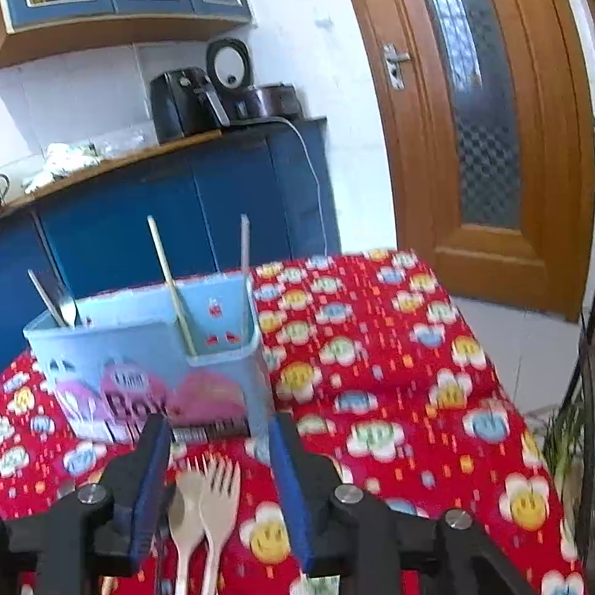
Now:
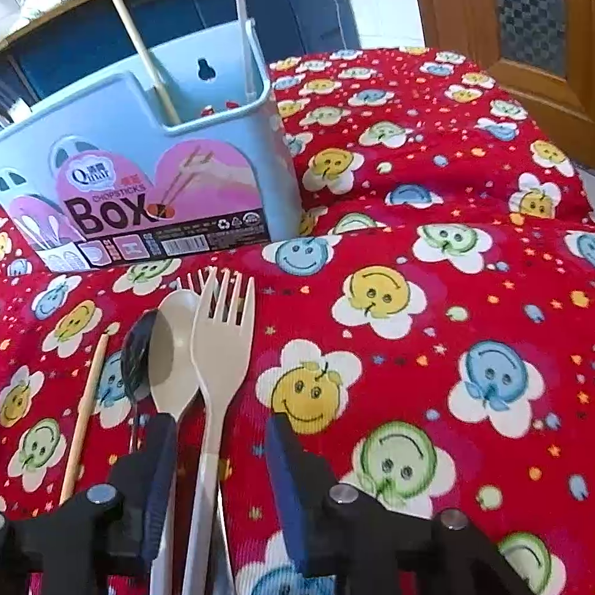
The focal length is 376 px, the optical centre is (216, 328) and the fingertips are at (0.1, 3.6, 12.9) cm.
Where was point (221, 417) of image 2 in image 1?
[219, 551]
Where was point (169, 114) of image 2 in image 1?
[188, 344]
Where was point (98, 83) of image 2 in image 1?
[146, 322]
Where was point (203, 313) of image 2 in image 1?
[207, 487]
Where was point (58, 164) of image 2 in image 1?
[106, 367]
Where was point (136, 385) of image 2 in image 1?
[159, 530]
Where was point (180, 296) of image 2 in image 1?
[190, 474]
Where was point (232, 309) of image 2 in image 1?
[225, 484]
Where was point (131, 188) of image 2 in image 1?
[158, 394]
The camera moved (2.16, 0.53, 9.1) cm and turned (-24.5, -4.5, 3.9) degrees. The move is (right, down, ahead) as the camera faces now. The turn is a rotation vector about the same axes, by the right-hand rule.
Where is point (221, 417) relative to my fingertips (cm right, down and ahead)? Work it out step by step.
Match in image 1: (219, 551)
Lens distortion: too large to triangulate
Depth ≈ 13.3 cm
Right of the camera = (x - centre x) · depth / focal length = (221 - 216) · 13.3 / 376 = 0.2 cm
Down from the camera = (y - centre y) · depth / focal length = (417 - 328) · 13.3 / 376 = 3.1 cm
From the fingertips = (right, down, depth) - fingertips = (0.2, 3.1, 13.3) - (0.1, 3.6, 12.9) = (0.1, -0.5, 0.4) cm
Between the fingers? yes
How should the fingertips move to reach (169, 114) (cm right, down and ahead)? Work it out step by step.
Match in image 1: (188, 344)
Lens distortion: too large to triangulate
Depth ≈ 19.0 cm
Right of the camera ≈ -2.7 cm
Down from the camera ≈ -12.3 cm
From the fingertips = (right, down, depth) - fingertips = (-2.7, -12.3, 19.0) - (0.1, 3.6, 12.9) = (-2.8, -15.9, 6.1) cm
Between the fingers? no
